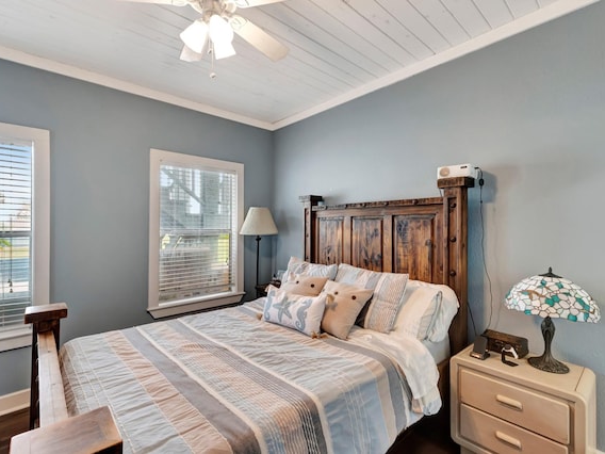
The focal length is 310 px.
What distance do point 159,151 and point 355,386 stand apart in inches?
107

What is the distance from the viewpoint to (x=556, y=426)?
1.49m

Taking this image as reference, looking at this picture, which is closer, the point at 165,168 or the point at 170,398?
the point at 170,398

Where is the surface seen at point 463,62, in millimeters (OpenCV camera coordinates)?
(1188, -1212, 2261)

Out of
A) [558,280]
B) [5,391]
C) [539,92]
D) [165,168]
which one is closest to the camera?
[558,280]

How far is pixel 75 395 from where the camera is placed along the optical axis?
128cm

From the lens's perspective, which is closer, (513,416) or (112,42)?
(513,416)

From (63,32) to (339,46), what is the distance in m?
1.89

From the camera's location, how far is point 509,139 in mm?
2050

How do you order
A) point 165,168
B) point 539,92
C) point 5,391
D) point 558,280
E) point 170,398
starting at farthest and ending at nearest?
point 165,168 > point 5,391 > point 539,92 > point 558,280 > point 170,398

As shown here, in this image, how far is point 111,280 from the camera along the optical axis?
2776 millimetres

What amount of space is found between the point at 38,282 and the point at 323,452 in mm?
2501

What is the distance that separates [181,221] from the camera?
3.24 m

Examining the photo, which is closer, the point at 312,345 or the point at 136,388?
the point at 136,388

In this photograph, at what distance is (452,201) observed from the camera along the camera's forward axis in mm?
2160

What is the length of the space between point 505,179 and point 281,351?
182 centimetres

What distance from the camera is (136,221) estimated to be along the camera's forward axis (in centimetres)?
292

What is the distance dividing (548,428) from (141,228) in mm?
3253

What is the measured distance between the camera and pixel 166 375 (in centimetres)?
145

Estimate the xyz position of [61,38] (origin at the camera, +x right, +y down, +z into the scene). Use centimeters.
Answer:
(-168, -131, 215)

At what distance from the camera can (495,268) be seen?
2095 mm

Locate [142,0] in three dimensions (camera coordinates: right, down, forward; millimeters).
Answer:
(-704, -994, 1354)

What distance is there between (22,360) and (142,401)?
1.96 m
